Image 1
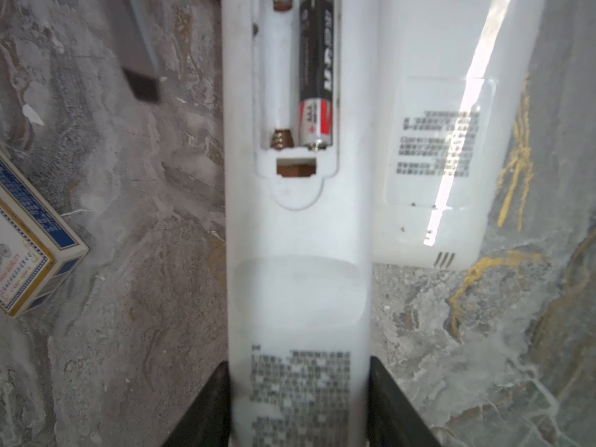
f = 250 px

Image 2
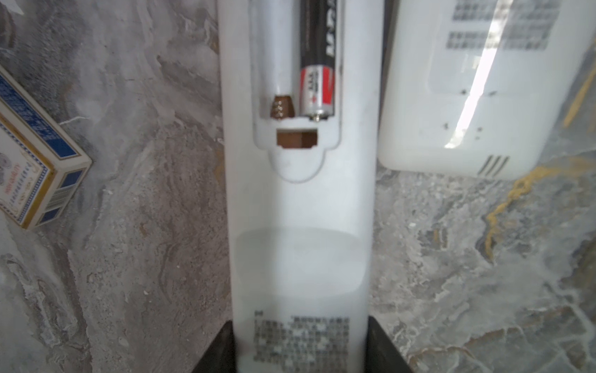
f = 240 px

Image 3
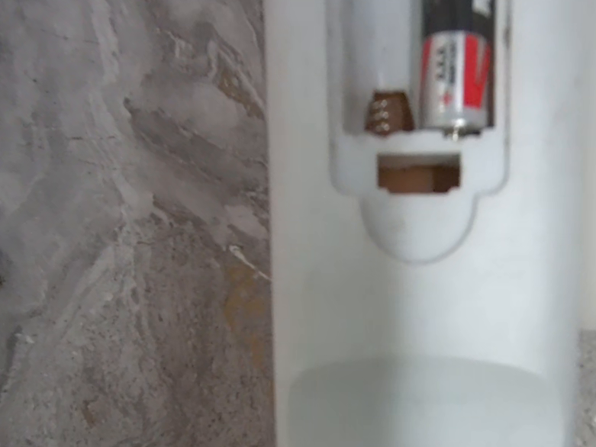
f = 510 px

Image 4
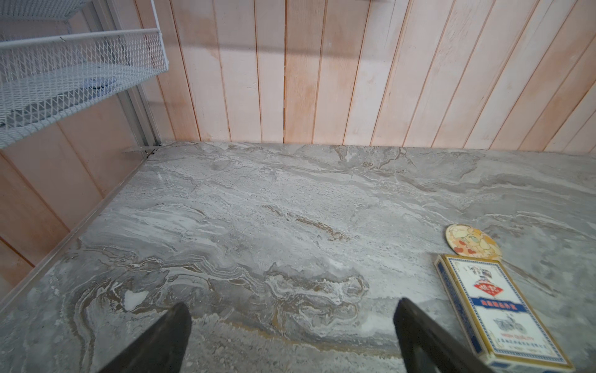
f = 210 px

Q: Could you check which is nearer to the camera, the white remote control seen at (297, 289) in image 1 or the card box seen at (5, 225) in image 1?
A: the white remote control
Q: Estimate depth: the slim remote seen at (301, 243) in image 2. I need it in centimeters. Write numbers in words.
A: seven centimetres
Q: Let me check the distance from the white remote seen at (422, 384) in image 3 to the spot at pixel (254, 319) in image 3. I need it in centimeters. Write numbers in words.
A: eight centimetres
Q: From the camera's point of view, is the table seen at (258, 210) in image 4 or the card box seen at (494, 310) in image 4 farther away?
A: the table
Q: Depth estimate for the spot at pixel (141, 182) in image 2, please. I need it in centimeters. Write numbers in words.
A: thirteen centimetres
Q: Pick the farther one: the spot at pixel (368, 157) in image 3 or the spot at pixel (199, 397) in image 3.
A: the spot at pixel (199, 397) in image 3
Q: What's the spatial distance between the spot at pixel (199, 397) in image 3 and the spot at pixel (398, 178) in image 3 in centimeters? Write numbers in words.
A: eleven centimetres
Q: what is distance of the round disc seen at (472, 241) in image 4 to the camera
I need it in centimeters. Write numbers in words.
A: twenty-six centimetres
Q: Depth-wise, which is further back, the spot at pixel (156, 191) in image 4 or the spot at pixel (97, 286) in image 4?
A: the spot at pixel (156, 191) in image 4
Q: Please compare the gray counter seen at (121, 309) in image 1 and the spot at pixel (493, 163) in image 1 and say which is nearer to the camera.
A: the spot at pixel (493, 163) in image 1
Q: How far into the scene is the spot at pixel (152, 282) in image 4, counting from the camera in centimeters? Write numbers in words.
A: twenty-one centimetres
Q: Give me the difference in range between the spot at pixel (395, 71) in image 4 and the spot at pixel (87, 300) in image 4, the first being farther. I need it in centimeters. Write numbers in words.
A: twenty-one centimetres
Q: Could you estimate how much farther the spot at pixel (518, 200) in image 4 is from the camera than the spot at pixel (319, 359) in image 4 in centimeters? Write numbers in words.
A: sixteen centimetres
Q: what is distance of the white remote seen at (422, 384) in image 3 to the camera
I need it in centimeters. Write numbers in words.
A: seven centimetres
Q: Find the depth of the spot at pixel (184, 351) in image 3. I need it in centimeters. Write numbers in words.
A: fifteen centimetres
